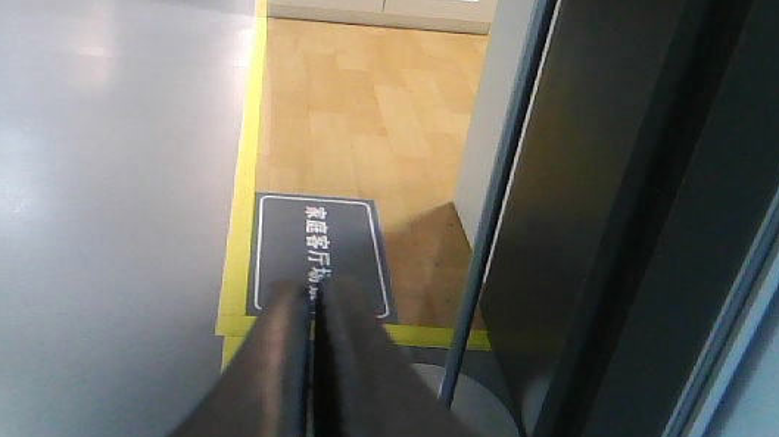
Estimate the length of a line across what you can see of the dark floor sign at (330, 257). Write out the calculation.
Physical size ≈ 30.0 cm
Endpoints: (252, 253), (384, 260)
Apparent size = √((384 - 252)² + (260 - 253)²) = 132 px
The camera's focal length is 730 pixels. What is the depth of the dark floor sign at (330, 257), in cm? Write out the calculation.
Distance from the camera = focal length × physical size / apparent size = 730 × 30.0 / 132 = 165.9 cm
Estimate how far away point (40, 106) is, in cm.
215.1
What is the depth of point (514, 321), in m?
1.288
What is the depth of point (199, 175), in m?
1.886
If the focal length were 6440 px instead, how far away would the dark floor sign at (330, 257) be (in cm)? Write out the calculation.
Distance from the camera = focal length × physical size / apparent size = 6440 × 30.0 / 132 = 1463.6 cm
